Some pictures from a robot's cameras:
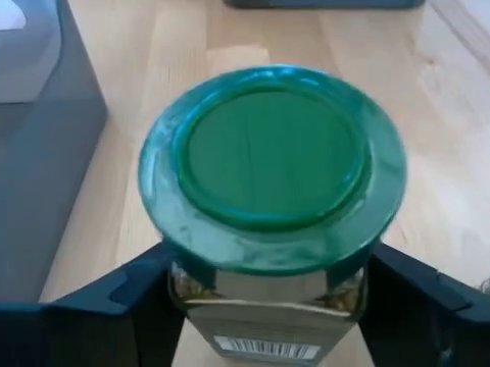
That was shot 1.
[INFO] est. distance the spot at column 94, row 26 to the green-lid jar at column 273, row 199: 32.1 cm
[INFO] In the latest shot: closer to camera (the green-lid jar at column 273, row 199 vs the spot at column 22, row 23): The green-lid jar at column 273, row 199
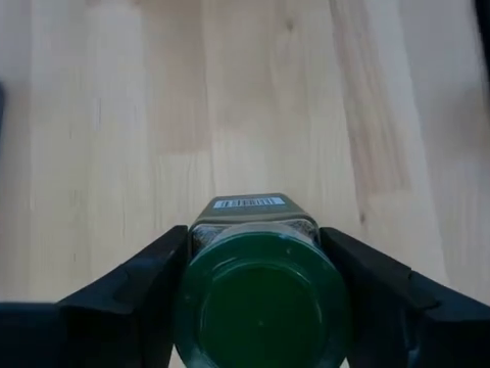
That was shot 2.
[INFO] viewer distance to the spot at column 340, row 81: 23.8 cm
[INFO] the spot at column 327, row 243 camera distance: 10.2 cm
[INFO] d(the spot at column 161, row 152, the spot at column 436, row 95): 19.3 cm
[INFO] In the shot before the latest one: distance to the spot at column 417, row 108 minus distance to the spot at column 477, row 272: 6.2 cm
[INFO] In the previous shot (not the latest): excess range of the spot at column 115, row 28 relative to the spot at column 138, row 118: 7.4 cm
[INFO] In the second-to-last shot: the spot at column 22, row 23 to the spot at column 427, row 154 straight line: 24.5 cm
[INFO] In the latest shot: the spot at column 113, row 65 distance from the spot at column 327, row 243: 22.1 cm
